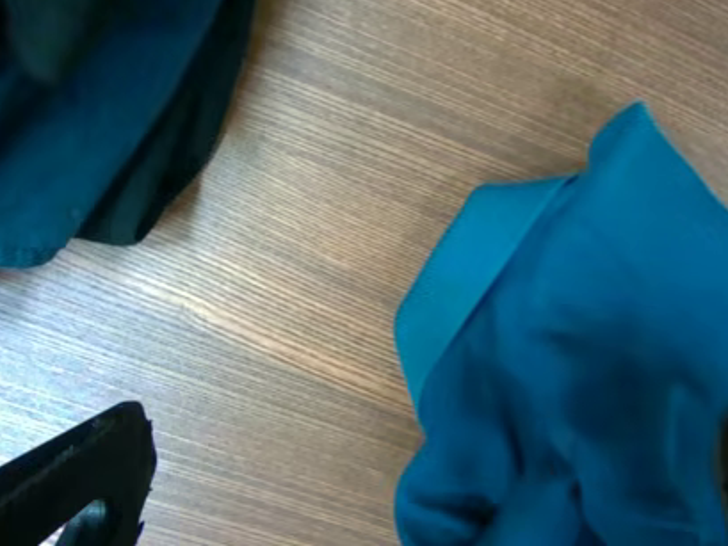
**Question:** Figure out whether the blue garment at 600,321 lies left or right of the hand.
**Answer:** right

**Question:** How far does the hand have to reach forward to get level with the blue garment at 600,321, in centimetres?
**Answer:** 17.6 centimetres

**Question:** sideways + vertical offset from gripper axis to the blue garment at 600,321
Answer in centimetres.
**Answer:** right: 8.4 centimetres / down: 10.2 centimetres

